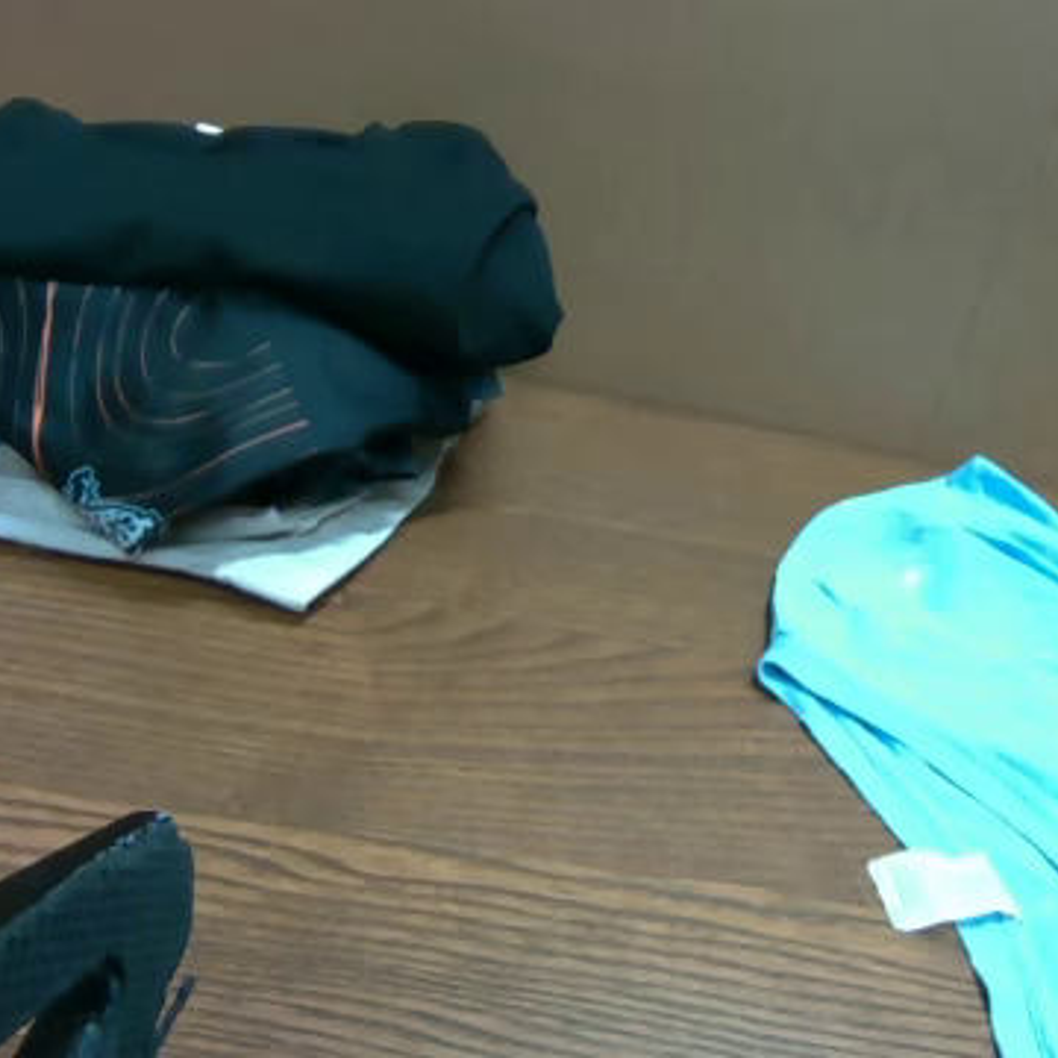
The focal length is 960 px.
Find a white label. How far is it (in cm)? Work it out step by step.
Location: (936, 886)
Endpoints: (938, 852), (947, 922)
Size in pixels = √((947 − 938)² + (922 − 852)²) = 71 px
True size ≈ 2.5 cm
Distance = focal length × true size ÷ size in pixels = 960 × 2.5 ÷ 71 = 33.8 cm
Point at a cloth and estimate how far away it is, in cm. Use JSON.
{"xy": [374, 221], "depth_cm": 38.6}
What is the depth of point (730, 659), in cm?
40.8
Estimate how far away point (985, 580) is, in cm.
49.4
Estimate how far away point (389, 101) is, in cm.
53.7
